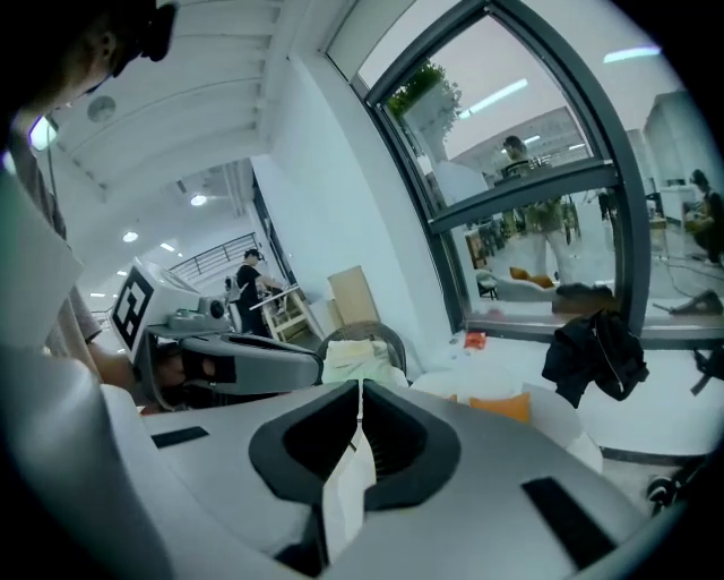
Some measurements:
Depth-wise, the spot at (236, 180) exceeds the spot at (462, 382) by 10.4ft.
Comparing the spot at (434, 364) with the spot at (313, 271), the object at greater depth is the spot at (313, 271).
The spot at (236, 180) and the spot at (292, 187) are 14.5ft apart.
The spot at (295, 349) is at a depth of 0.4ft.
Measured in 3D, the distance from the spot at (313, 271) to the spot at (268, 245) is 14.5ft.
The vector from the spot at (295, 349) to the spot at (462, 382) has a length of 2.2ft.
